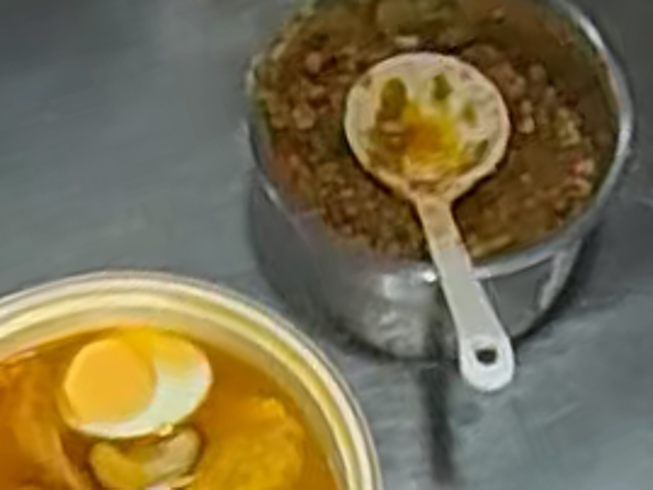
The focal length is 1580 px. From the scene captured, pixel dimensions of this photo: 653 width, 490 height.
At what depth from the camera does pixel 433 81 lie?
2.051 feet

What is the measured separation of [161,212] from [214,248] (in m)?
0.030

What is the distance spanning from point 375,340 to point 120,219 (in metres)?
0.127

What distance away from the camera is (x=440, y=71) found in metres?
0.625

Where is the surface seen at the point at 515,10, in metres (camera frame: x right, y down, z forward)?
(0.073, -0.091, 0.607)

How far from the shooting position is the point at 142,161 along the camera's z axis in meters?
0.672

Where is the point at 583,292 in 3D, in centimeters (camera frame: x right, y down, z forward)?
(10.3, 1.9, 63.3)

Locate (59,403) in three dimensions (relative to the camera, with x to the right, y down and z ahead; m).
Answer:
(-0.090, 0.054, 0.550)

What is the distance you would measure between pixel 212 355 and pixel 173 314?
0.066ft

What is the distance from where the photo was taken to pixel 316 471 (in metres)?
0.531

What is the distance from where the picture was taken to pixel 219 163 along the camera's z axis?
0.666 meters

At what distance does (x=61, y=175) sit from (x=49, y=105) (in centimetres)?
3.6

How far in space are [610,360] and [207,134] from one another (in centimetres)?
19.3

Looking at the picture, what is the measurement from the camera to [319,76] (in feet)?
1.975

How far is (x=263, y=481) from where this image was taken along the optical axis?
0.534 metres

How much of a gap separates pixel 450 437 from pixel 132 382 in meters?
0.127

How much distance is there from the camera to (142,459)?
0.543 meters

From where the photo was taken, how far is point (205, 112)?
677 millimetres
